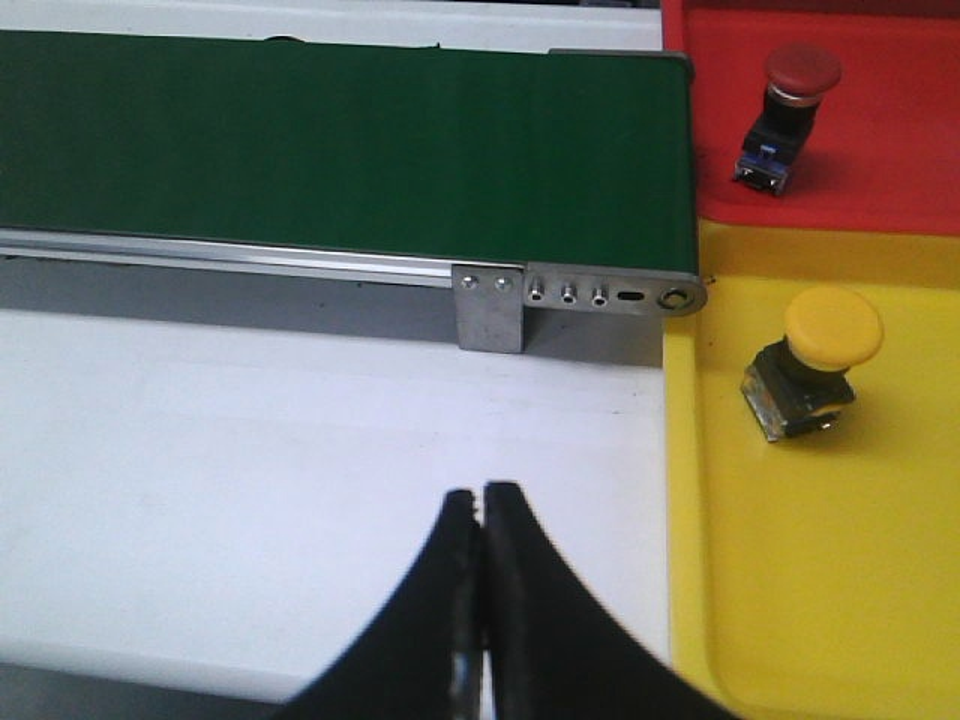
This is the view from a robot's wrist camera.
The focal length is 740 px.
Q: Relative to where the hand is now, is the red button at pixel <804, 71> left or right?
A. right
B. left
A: A. right
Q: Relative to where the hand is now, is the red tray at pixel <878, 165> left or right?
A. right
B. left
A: A. right
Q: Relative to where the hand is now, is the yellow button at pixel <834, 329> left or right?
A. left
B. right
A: B. right
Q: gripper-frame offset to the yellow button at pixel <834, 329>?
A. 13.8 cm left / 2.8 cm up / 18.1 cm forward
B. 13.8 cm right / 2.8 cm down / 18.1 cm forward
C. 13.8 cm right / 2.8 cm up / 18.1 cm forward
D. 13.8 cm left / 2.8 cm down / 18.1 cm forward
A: B. 13.8 cm right / 2.8 cm down / 18.1 cm forward
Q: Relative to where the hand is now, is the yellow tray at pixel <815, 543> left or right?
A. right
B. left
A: A. right
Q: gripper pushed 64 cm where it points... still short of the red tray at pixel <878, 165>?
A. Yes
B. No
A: B. No
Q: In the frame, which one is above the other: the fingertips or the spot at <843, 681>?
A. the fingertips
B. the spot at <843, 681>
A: A. the fingertips
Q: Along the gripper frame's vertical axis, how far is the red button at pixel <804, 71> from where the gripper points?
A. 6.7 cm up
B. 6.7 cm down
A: A. 6.7 cm up
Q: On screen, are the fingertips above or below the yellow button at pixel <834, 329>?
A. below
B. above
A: A. below
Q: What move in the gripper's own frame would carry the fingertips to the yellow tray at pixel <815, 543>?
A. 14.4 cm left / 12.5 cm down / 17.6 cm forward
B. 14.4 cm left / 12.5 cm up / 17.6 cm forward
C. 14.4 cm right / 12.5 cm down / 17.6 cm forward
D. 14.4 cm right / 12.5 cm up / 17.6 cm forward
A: C. 14.4 cm right / 12.5 cm down / 17.6 cm forward
